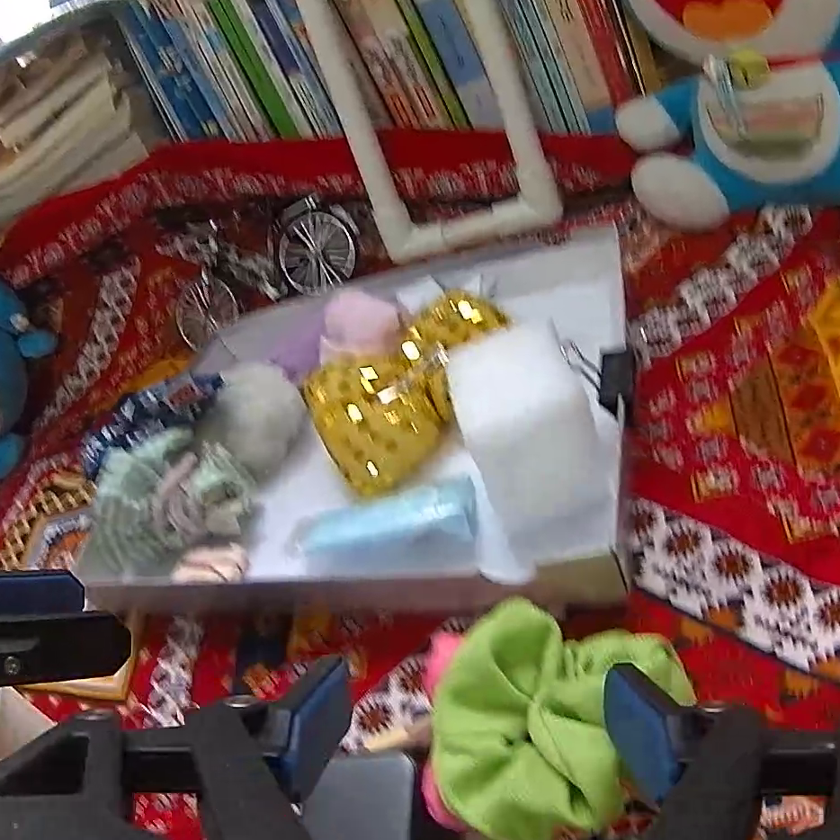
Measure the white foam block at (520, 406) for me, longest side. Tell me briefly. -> around 7.8 centimetres
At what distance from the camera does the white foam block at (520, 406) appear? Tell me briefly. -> Estimated at 23.7 centimetres.
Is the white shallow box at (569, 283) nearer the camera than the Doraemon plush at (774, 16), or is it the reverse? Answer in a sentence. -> The Doraemon plush is closer.
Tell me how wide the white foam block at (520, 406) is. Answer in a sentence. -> My estimate is 4.8 centimetres.
